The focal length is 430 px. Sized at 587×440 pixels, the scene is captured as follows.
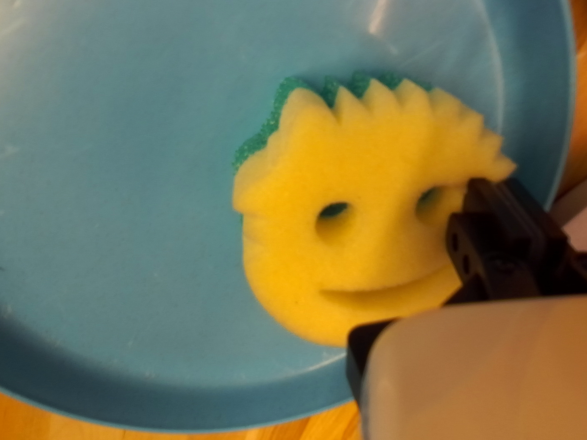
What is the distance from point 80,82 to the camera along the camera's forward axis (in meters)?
0.145

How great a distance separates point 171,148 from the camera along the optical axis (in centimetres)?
16.1

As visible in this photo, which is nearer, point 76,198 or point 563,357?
point 563,357

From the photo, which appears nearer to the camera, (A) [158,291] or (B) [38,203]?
(B) [38,203]

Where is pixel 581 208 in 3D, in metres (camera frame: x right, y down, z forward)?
(0.127, -0.005, 0.184)

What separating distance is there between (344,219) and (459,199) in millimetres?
42

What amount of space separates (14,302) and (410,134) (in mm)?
171

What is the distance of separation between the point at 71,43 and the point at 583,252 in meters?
0.163

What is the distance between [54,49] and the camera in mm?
139

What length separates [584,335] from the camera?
69 millimetres

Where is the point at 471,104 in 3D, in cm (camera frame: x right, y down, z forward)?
(7.1, -4.6, 17.0)

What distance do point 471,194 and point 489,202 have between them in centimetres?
1.4

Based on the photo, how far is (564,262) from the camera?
109 millimetres

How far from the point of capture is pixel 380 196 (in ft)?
0.471

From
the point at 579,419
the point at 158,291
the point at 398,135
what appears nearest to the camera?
the point at 579,419

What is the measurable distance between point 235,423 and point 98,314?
0.282 ft

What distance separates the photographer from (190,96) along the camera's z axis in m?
0.153

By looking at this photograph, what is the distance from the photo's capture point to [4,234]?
0.553 ft

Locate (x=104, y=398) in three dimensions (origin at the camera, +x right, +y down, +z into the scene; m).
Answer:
(-0.087, 0.082, 0.205)

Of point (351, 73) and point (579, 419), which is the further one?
point (351, 73)

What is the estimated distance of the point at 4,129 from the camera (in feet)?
0.489

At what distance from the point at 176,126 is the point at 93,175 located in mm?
36

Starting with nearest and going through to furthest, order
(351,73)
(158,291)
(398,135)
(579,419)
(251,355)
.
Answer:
(579,419) < (398,135) < (351,73) < (158,291) < (251,355)
